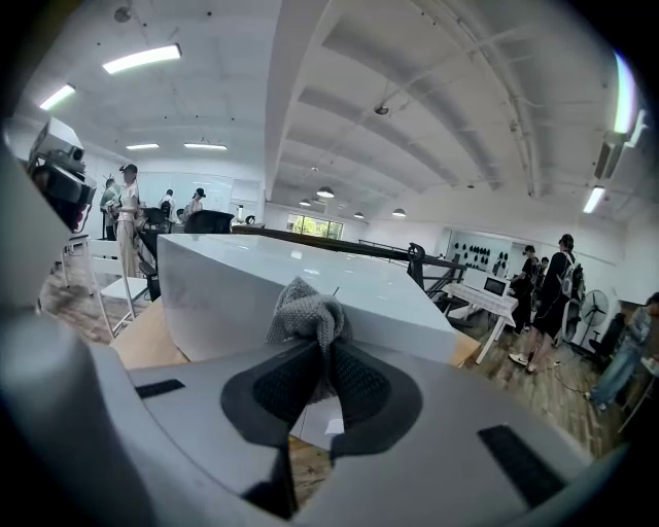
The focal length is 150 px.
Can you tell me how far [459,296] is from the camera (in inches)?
62.47

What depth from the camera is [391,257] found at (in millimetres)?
1382

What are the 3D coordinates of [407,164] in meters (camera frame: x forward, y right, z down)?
(3.980, 2.396, -3.049)

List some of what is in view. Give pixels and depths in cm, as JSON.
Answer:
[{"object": "grey knitted cloth", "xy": [306, 314], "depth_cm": 10.6}]

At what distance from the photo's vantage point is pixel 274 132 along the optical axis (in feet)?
4.944

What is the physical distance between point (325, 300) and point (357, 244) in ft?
3.882

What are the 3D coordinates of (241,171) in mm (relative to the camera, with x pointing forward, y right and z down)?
(4328, -2854, -3074)

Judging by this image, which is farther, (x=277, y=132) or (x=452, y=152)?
(x=452, y=152)

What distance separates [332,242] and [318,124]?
374.2 cm

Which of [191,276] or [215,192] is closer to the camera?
[191,276]

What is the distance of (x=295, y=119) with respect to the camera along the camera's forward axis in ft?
9.558

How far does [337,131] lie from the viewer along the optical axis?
10.592 feet

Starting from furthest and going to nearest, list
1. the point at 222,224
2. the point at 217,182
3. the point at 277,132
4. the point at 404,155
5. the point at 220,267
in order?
the point at 217,182
the point at 404,155
the point at 277,132
the point at 222,224
the point at 220,267

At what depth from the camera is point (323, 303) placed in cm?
10.9

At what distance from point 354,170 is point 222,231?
17.515 feet

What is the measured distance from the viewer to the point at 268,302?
0.140 m

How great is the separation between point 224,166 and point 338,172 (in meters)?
3.908

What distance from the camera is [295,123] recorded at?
3.025 metres
